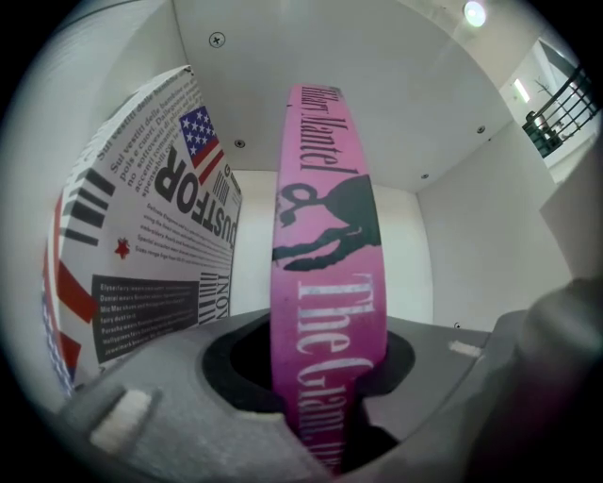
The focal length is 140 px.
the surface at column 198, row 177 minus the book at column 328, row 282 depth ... 35 mm
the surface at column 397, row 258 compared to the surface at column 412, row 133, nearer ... the surface at column 412, row 133
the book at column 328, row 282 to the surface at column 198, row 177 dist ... 118 mm
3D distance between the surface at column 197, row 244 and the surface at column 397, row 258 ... 272 mm
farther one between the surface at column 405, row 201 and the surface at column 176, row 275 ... the surface at column 405, row 201
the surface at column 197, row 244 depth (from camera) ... 98 mm
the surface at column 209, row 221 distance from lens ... 116 mm
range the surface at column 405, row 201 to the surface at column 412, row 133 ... 146 mm
